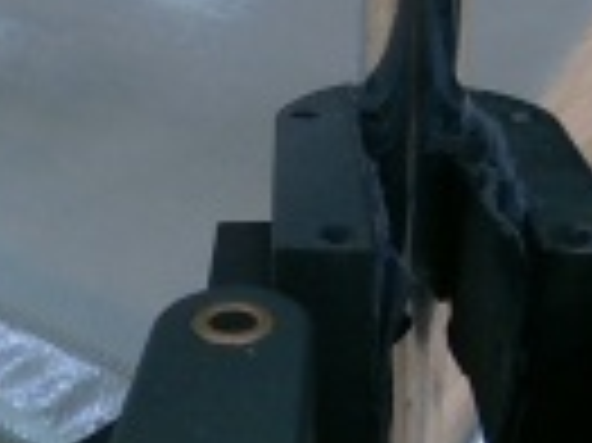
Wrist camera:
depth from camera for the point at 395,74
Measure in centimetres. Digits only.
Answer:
8.7
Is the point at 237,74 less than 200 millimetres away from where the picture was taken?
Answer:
No.
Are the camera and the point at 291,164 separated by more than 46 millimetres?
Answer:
Yes.
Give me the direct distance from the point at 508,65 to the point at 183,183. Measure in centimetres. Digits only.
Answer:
10.8
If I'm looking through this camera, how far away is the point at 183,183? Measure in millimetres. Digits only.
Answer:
251
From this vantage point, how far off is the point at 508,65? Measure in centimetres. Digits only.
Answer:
29.2
